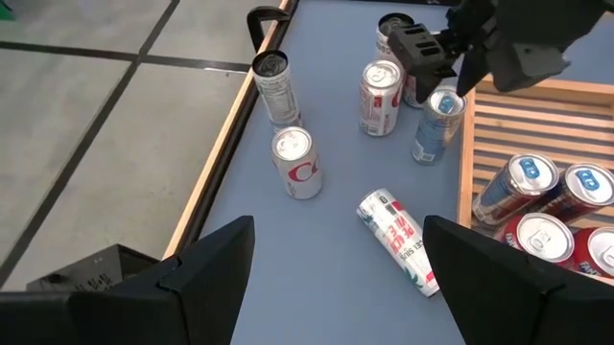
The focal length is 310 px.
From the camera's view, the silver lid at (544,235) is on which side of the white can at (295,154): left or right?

right

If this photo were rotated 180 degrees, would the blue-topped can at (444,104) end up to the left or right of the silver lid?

right

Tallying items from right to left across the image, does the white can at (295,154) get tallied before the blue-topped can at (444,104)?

no

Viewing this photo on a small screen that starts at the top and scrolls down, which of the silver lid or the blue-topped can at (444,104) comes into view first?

the blue-topped can

